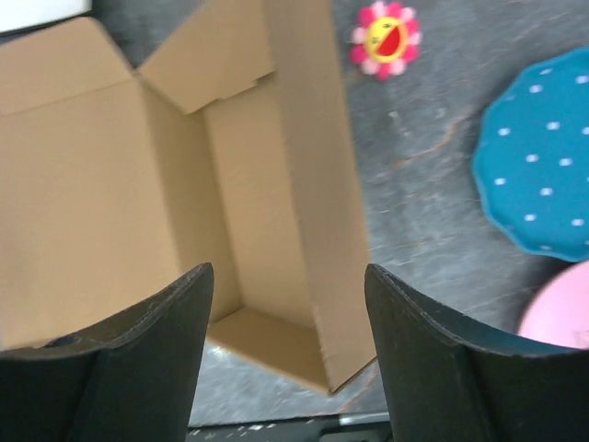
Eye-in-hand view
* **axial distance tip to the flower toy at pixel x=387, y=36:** 26.7 centimeters
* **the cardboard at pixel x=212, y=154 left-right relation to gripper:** Left
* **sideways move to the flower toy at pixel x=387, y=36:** 9.3 centimeters to the right
